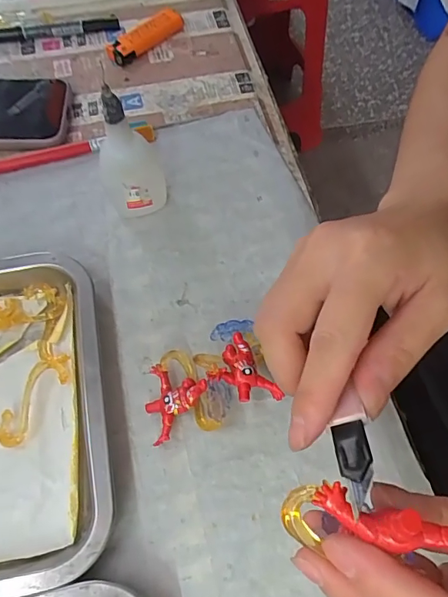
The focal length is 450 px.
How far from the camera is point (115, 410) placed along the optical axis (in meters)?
0.29

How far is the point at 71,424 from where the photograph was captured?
28.2cm

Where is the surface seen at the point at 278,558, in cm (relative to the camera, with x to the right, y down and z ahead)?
(3.1, 14.8, 24.3)

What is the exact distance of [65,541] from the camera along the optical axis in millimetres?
249

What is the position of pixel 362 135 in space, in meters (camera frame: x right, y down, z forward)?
(0.454, -0.529, 1.518)

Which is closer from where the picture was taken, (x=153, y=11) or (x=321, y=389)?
(x=321, y=389)

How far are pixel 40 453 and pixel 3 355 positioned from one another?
0.07 meters

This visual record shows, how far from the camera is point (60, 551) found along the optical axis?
24.6 centimetres

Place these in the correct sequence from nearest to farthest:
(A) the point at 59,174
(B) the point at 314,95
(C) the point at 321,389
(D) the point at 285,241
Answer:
1. (C) the point at 321,389
2. (D) the point at 285,241
3. (A) the point at 59,174
4. (B) the point at 314,95

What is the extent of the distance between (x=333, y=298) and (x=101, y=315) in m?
0.20

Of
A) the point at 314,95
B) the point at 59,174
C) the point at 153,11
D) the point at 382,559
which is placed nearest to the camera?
the point at 382,559

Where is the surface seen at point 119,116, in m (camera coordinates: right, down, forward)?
(-0.065, -0.113, 0.300)

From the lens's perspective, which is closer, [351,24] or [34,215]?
[34,215]

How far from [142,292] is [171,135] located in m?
0.16

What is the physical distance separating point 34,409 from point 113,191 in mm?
167

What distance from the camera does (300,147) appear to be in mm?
1494

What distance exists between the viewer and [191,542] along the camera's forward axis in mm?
250

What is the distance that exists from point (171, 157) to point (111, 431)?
0.23 m

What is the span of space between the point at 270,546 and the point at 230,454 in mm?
57

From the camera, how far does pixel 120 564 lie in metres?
0.25

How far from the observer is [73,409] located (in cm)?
28.6

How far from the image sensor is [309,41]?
122.9 cm

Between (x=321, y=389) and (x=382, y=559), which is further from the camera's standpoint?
(x=321, y=389)
